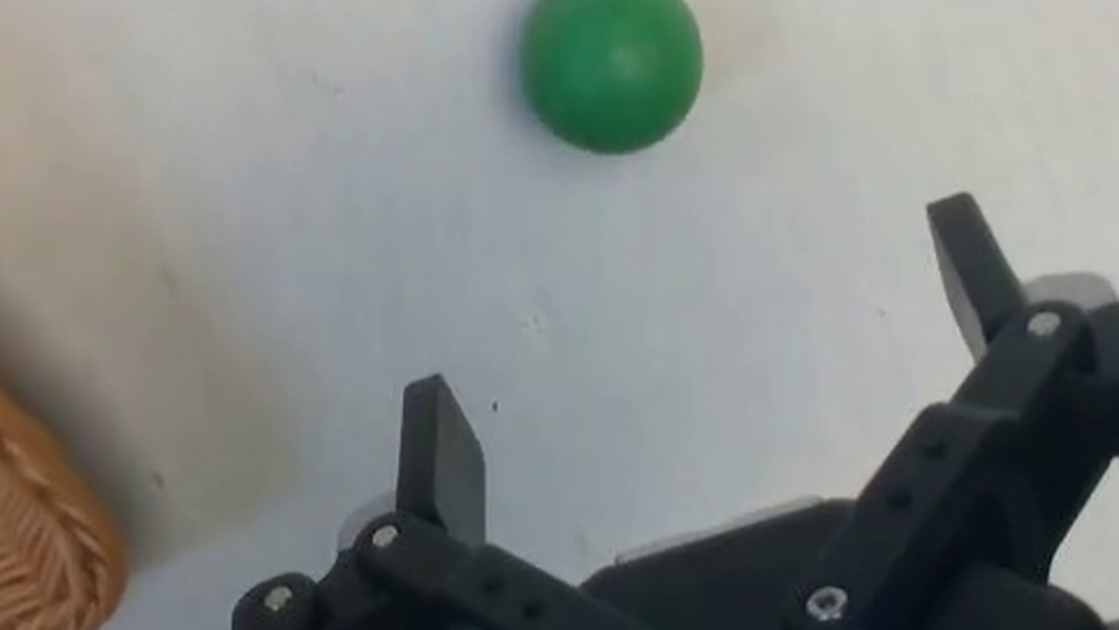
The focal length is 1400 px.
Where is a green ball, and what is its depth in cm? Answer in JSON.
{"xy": [612, 40], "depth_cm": 32.2}
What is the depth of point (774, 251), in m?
0.400
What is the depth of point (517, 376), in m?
0.420
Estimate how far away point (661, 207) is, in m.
0.389
